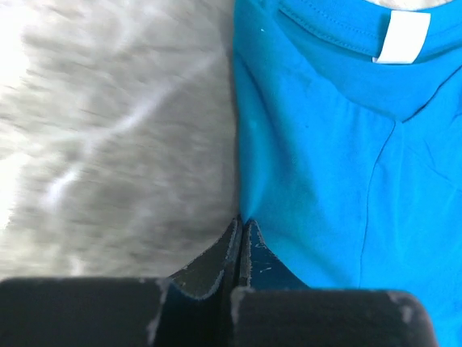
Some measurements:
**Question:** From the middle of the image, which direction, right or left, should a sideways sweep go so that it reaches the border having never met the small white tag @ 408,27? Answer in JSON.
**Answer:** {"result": "left"}

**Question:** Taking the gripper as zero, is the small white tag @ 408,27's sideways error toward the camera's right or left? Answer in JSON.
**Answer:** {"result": "right"}

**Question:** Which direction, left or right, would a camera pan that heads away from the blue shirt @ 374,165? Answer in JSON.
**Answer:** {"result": "left"}

